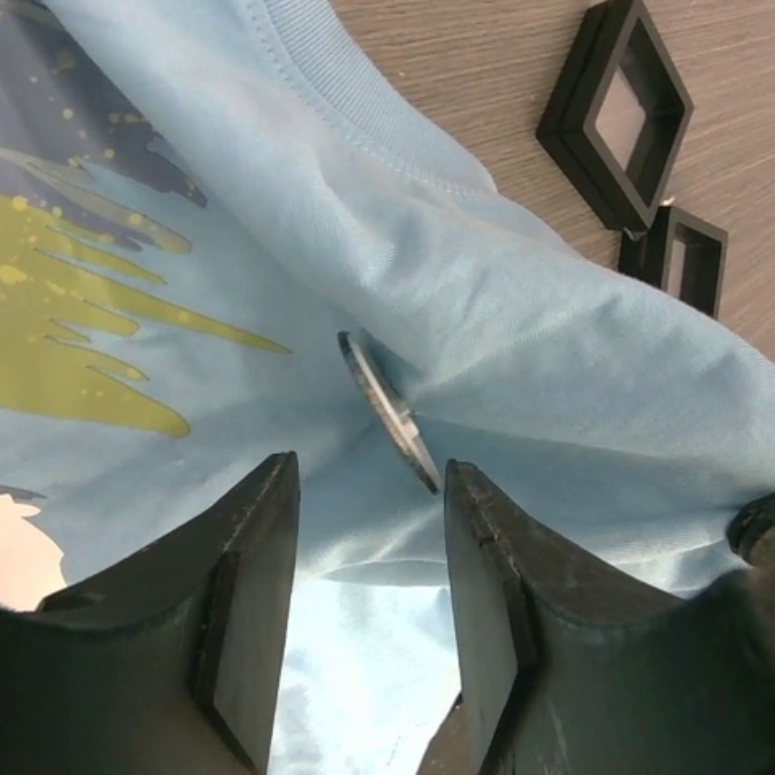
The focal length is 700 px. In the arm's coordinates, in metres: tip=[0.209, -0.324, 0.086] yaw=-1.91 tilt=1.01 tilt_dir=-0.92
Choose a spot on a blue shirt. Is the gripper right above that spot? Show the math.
Blue shirt: pixel (536, 322)
Spot straight below the gripper: (226, 441)
Gap right in the picture ≈ 0.016 m
Gap up in the picture ≈ 0.032 m
Picture right, in the arm's axes = (cos(yaw), sin(yaw)) = (cos(-1.91), sin(-1.91)) = (-0.333, -0.943)
Picture up, in the arm's axes = (-sin(yaw), cos(yaw)) = (0.943, -0.333)
Move = gap right * picture right + gap up * picture up = 0.016 * (-0.333, -0.943) + 0.032 * (0.943, -0.333) = (0.025, -0.026) m
Goal = tip + move = (0.209, -0.324) + (0.025, -0.026) = (0.234, -0.350) m
Distance to move = sqrt(0.025^2 + (-0.026)^2) = 0.036 m
Lined up (within 0.02 m)? 0.036 >= 0.02, so no
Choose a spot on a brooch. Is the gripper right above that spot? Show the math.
Brooch: pixel (391, 412)
Spot straight below the gripper: (226, 441)
Gap right in the picture ≈ 0.001 m
Gap up in the picture ≈ 0.014 m
Picture right, in the arm's axes = (cos(yaw), sin(yaw)) = (cos(-1.91), sin(-1.91)) = (-0.333, -0.943)
Picture up, in the arm's axes = (-sin(yaw), cos(yaw)) = (0.943, -0.333)
Move = gap right * picture right + gap up * picture up = 0.001 * (-0.333, -0.943) + 0.014 * (0.943, -0.333) = (0.013, -0.006) m
Goal = tip + move = (0.209, -0.324) + (0.013, -0.006) = (0.222, -0.330) m
Distance to move = sqrt(0.013^2 + (-0.006)^2) = 0.014 m
Lined up (within 0.02 m)? 0.014 < 0.02, so yes
